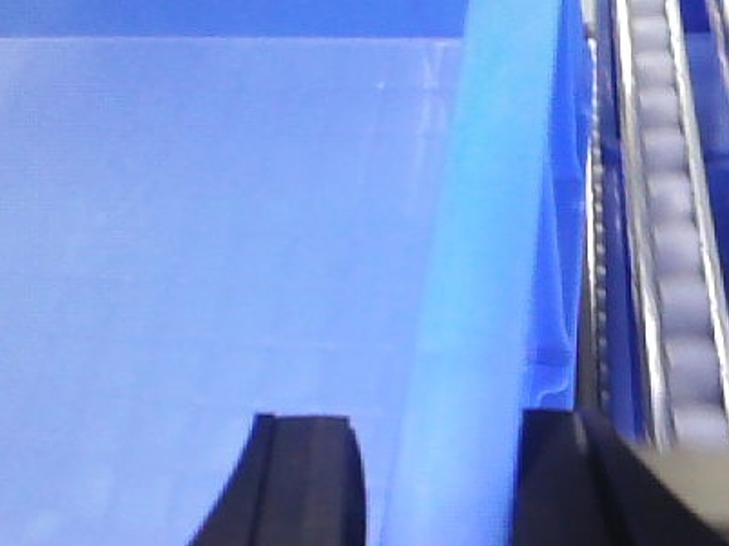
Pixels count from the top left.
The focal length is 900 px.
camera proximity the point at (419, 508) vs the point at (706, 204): the point at (419, 508)
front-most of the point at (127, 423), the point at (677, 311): the point at (127, 423)
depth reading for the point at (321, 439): 101 mm
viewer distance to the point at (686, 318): 413 mm
